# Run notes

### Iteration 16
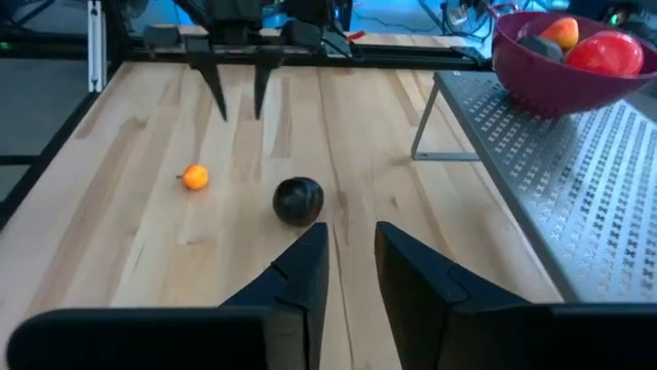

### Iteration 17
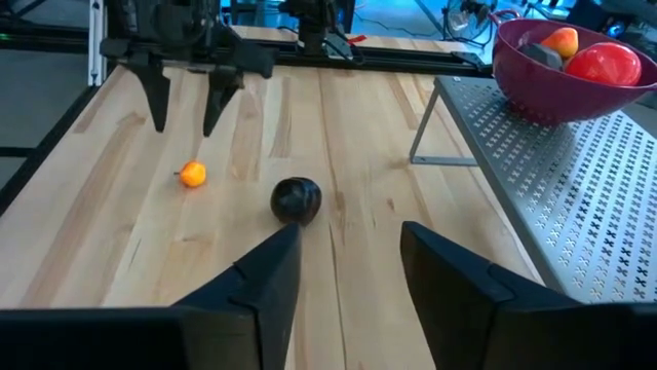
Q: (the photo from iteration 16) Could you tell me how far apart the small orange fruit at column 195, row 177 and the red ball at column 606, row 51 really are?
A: 439 mm.
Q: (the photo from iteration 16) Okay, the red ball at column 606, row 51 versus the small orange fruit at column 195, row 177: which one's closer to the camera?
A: The red ball.
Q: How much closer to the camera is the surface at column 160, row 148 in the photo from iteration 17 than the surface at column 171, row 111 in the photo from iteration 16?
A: 74 mm.
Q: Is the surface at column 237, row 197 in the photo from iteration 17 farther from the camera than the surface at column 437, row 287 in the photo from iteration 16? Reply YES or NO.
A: YES.
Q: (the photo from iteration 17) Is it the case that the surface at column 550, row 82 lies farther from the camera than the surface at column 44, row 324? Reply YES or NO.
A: YES.
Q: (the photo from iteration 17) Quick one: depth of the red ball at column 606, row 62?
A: 290 mm.
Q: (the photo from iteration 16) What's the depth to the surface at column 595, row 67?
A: 289 mm.
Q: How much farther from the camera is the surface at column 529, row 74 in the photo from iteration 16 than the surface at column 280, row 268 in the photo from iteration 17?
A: 232 mm.
